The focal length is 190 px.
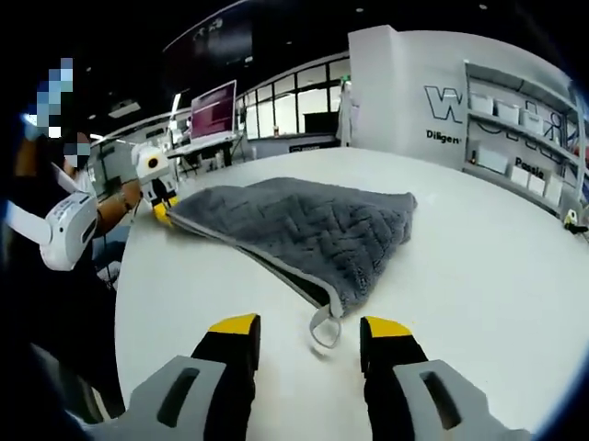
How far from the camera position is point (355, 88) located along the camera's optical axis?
224.0cm

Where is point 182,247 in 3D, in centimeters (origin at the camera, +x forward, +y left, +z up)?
(24.9, 18.3, -2.8)

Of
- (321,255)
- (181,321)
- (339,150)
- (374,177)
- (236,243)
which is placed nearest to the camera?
(181,321)

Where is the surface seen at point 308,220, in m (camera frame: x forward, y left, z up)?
(0.225, -0.004, 0.009)

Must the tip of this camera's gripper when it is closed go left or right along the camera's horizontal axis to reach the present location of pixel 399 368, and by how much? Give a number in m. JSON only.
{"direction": "right", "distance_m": 0.026}

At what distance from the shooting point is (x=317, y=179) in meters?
0.509

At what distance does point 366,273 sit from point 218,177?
0.618 m

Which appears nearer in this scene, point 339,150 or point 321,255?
point 321,255

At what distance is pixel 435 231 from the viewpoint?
25.9 centimetres

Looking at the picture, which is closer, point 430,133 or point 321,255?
point 321,255

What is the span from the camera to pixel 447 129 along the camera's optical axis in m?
1.735

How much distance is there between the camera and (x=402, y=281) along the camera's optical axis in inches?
7.10

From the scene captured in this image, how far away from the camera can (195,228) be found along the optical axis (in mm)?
268

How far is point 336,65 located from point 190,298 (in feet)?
14.431

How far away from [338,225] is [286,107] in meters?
5.238

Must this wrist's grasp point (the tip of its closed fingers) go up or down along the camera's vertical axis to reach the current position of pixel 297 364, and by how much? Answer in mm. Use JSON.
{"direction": "down", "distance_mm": 42}

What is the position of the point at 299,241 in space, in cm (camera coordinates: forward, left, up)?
(22.2, 0.6, -1.4)

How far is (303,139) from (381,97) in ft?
4.223

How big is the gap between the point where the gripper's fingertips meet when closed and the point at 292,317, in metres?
0.040

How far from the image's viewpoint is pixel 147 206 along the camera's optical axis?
43.8 centimetres

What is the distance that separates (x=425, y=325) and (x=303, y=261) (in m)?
0.138

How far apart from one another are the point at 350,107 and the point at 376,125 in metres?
0.457

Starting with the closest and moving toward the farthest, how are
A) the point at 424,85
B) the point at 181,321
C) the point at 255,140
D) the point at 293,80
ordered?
the point at 181,321 < the point at 424,85 < the point at 255,140 < the point at 293,80

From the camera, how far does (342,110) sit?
7.604 feet

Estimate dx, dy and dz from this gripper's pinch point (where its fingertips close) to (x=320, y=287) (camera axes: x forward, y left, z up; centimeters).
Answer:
(5.5, -0.4, -0.1)

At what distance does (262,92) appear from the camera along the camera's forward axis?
15.467 ft

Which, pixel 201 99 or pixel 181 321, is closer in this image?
pixel 181 321
